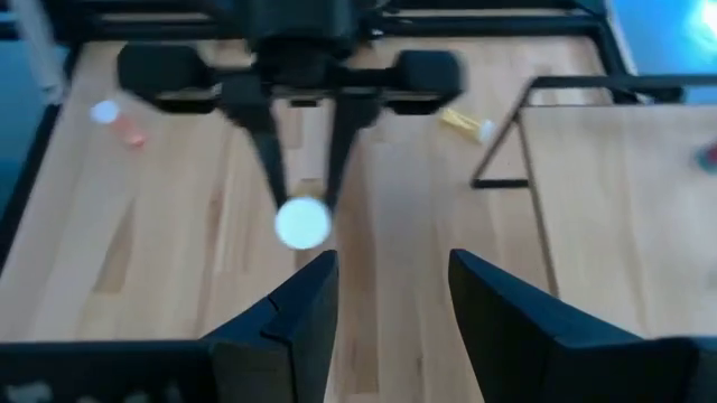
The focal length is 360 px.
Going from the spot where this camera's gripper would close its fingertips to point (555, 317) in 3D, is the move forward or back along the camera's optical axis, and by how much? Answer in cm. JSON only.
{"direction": "back", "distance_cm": 4.5}

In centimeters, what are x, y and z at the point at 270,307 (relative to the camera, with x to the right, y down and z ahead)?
(-1.8, 2.0, 6.9)

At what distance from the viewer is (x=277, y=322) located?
0.06 metres

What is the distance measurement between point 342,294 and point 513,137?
0.29 meters

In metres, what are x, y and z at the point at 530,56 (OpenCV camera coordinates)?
(0.230, -0.205, 0.502)

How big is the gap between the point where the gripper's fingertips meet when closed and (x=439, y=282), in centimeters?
29.4

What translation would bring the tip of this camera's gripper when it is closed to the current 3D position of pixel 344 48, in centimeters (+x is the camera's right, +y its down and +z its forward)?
(-2.2, -10.6, 9.6)

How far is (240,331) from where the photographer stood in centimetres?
6.0

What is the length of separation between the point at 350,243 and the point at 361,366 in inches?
4.96

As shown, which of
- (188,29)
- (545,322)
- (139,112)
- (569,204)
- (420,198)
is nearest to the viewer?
(545,322)

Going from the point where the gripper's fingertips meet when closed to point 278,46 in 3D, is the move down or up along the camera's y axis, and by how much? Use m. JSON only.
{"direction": "up", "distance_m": 0.101}

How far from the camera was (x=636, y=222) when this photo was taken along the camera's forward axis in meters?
0.26

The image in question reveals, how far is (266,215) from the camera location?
1.356 ft

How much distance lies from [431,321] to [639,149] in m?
0.24

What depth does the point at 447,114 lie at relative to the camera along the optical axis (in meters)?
0.46

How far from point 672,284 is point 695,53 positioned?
44.6cm

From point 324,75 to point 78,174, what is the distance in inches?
15.47

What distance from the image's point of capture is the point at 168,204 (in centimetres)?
41.6

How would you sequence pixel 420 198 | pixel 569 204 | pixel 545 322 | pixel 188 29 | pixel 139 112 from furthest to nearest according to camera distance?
pixel 188 29 > pixel 139 112 > pixel 420 198 > pixel 569 204 > pixel 545 322

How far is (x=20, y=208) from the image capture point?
1.344 ft

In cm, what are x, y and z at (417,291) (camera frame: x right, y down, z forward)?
(5.5, 9.4, 38.3)

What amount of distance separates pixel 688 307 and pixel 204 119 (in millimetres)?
506

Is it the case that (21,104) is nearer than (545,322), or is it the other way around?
(545,322)

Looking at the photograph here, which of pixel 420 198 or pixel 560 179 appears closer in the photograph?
pixel 560 179

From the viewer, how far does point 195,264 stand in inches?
15.38

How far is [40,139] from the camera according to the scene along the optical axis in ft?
1.46
